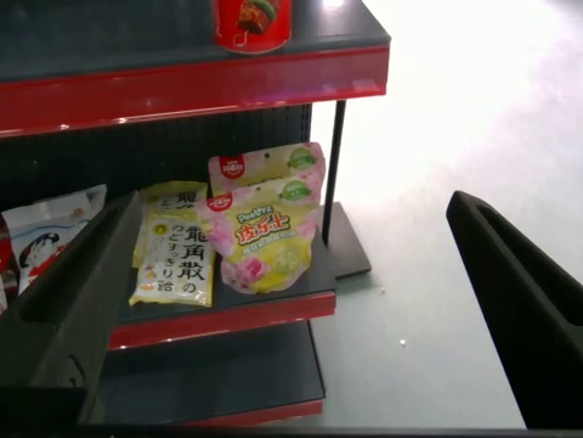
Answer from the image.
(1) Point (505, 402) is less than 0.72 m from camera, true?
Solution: No.
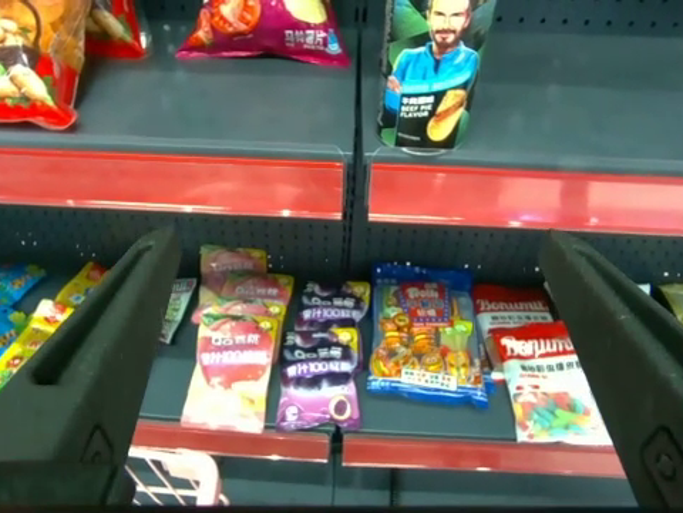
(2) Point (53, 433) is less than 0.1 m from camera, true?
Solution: Yes.
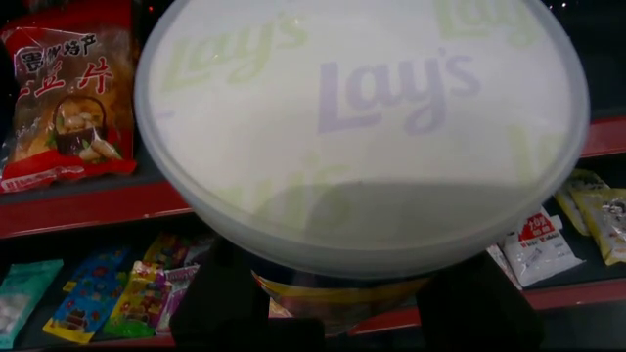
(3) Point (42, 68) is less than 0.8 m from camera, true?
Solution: Yes.
